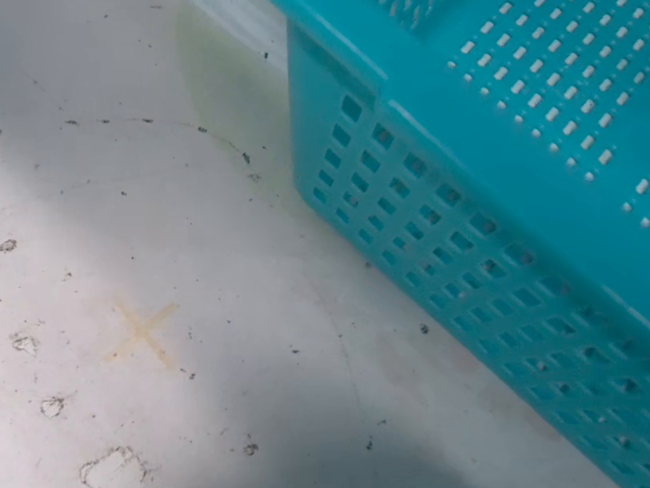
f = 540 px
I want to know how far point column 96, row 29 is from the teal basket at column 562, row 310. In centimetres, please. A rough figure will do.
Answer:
Approx. 20 cm
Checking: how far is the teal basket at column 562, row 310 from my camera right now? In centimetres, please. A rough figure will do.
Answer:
Approx. 16 cm
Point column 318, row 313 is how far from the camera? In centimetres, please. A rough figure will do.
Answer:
Approx. 21 cm
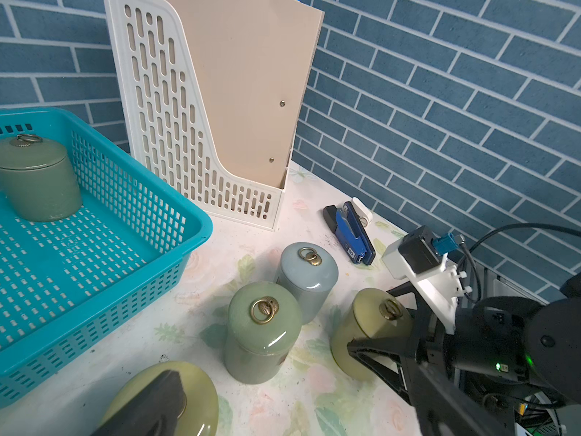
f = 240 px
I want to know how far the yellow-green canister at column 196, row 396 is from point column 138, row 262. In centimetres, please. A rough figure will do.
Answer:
Approx. 24 cm
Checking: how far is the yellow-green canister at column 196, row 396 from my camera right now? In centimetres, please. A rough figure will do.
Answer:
Approx. 18 cm
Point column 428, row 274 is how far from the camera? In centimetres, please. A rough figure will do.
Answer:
Approx. 21 cm
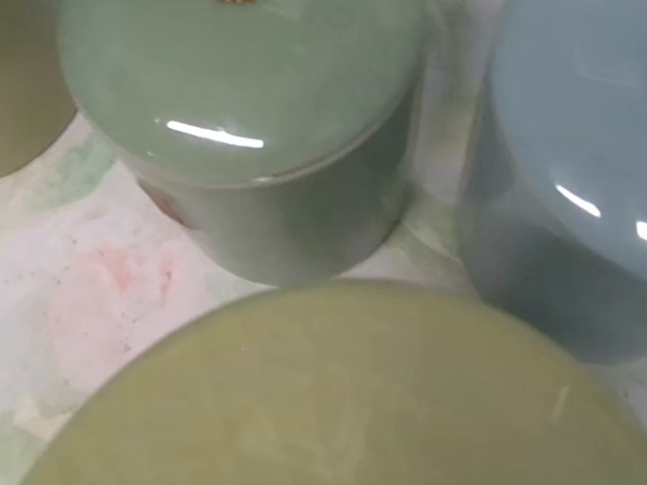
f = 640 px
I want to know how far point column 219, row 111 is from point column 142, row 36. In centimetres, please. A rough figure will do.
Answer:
Approx. 2 cm
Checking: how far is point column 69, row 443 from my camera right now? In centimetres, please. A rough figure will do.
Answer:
Approx. 7 cm
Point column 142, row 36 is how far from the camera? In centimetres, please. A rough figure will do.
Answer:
Approx. 12 cm
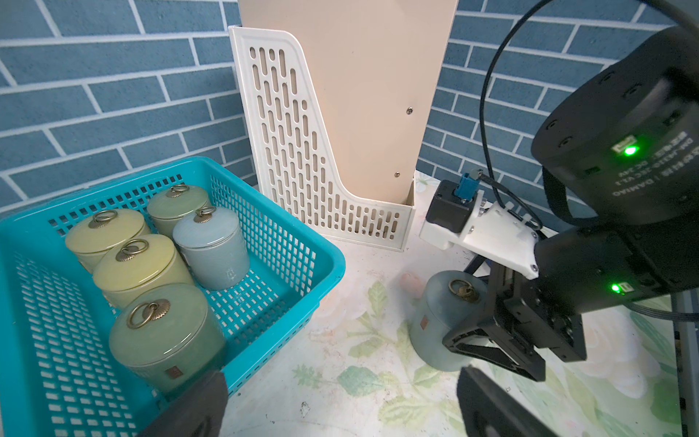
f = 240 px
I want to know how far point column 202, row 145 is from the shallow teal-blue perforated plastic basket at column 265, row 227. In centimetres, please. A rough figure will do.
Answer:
Approx. 25 cm
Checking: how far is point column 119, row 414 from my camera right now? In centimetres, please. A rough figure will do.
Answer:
Approx. 22 cm
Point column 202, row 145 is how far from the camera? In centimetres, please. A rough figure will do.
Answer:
Approx. 47 cm
